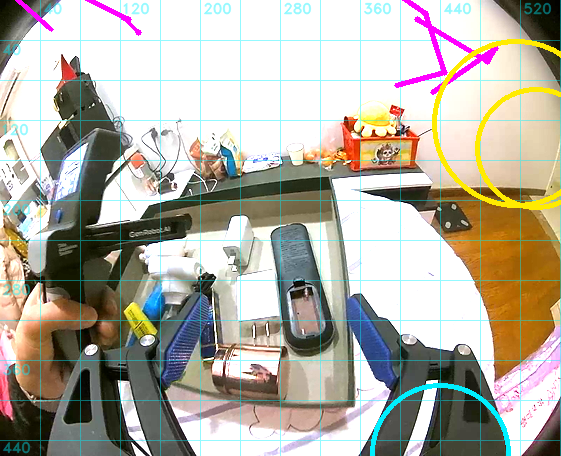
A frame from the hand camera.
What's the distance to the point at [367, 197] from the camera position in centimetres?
About 29.2 cm
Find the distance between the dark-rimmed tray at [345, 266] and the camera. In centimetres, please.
About 16.5 cm
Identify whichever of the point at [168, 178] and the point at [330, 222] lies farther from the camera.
The point at [168, 178]
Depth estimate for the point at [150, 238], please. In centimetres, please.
About 15.5 cm
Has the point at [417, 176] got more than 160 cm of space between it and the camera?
No
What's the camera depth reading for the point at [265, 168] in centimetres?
About 101.9 cm
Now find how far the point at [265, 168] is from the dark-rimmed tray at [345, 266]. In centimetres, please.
About 93.8 cm
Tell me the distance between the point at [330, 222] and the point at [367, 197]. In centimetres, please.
About 7.8 cm
